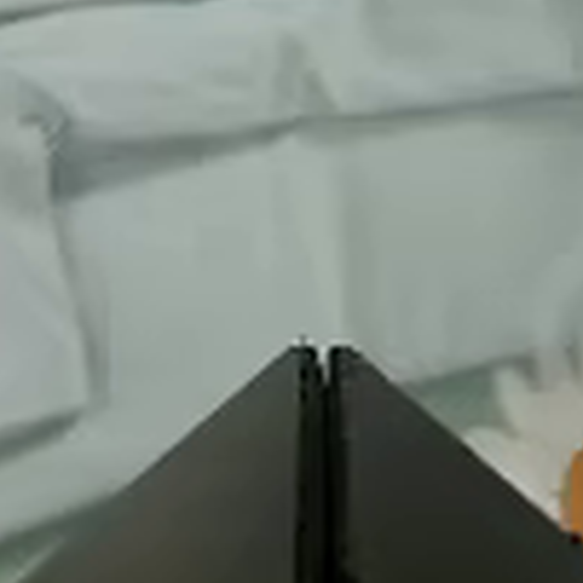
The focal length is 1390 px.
A string stretched from the surface at (141, 314) to the surface at (101, 170) would measure 4 cm.
The distance between the lens and the surface at (343, 49) is 42 cm.
Along the camera's viewing axis, the surface at (101, 170) is 39 cm out.
In this image, the depth of the surface at (25, 256) is roughly 38 cm.
The surface at (106, 447) and the surface at (54, 147) sit about 8 cm from each other.
